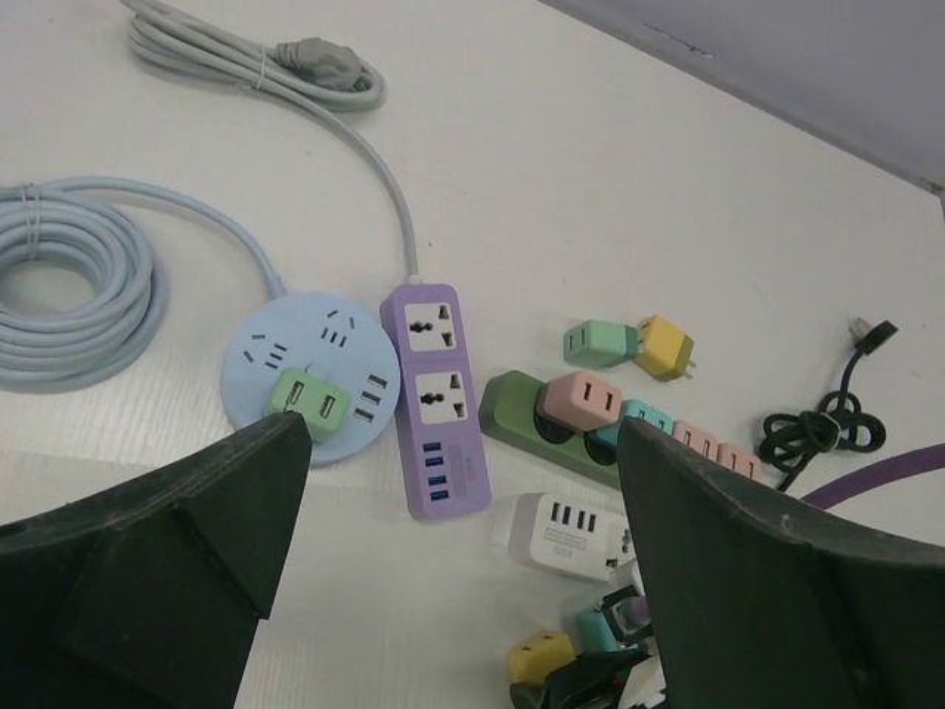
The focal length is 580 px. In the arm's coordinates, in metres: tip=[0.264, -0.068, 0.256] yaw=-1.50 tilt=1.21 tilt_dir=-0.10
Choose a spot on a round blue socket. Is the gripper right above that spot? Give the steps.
Round blue socket: pixel (338, 337)
Spot straight below the gripper: (312, 482)
Gap right in the image ≈ 0.004 m
Gap up in the image ≈ 0.090 m
Image right, in the arm's axes = (cos(yaw), sin(yaw)) = (cos(-1.50), sin(-1.50)) = (0.071, -0.997)
Image up, in the arm's axes = (-sin(yaw), cos(yaw)) = (0.997, 0.071)
Move = gap right × image right + gap up × image up = 0.004 × (0.071, -0.997) + 0.090 × (0.997, 0.071) = (0.090, 0.002) m
New position = tip + move = (0.264, -0.068) + (0.090, 0.002) = (0.354, -0.066) m
Length of the move = √(0.090² + 0.002²) = 0.090 m
Lined up (within 0.02 m)? 0.090 ≥ 0.02, so no
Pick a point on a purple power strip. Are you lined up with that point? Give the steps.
Purple power strip: pixel (436, 399)
Spot straight below the gripper: (312, 482)
Gap right in the image ≈ 0.071 m
Gap up in the image ≈ 0.056 m
Image right, in the arm's axes = (cos(yaw), sin(yaw)) = (cos(-1.50), sin(-1.50)) = (0.071, -0.997)
Image up, in the arm's axes = (-sin(yaw), cos(yaw)) = (0.997, 0.071)
Move = gap right × image right + gap up × image up = 0.071 × (0.071, -0.997) + 0.056 × (0.997, 0.071) = (0.061, -0.067) m
New position = tip + move = (0.264, -0.068) + (0.061, -0.067) = (0.325, -0.135) m
Length of the move = √(0.061² + (-0.067)²) = 0.091 m
Lined up (within 0.02 m)? 0.091 ≥ 0.02, so no
